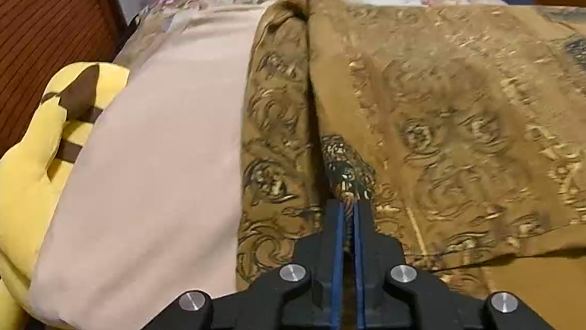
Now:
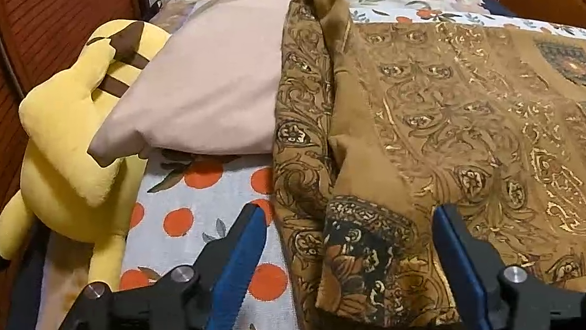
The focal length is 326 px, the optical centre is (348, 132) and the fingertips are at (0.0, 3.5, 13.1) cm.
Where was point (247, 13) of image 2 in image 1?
[195, 72]
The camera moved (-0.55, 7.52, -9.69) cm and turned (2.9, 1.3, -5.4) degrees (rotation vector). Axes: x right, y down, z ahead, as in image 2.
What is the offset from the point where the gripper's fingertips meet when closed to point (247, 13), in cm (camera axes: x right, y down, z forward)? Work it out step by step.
In image 1: (195, 72)
Lens distortion: too large to triangulate
Depth by eye ≈ 28.2 cm
Right of the camera ≈ -9.4 cm
Down from the camera ≈ -11.1 cm
Offset = (right, down, depth) − fingertips = (-9.4, -11.1, 28.2) − (0.0, 3.5, 13.1) = (-9.4, -14.6, 15.1) cm
Would the fingertips close on that exact spot? no
